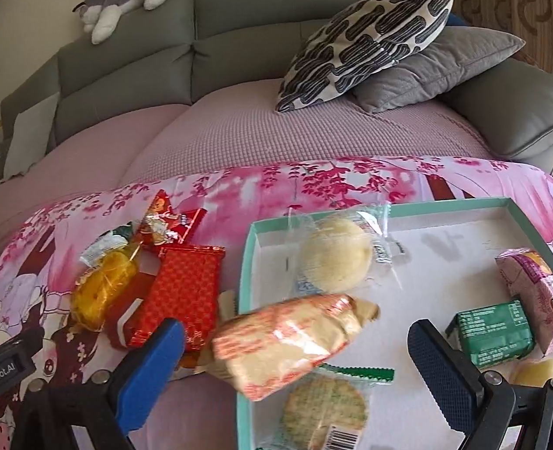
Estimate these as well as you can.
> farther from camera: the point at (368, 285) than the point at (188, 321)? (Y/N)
Y
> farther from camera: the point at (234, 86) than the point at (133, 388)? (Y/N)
Y
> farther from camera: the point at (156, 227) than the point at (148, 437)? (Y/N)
Y
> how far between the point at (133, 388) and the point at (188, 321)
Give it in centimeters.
11.3
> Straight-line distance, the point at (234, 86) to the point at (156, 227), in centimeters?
71.4
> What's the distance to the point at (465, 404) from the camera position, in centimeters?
5.0
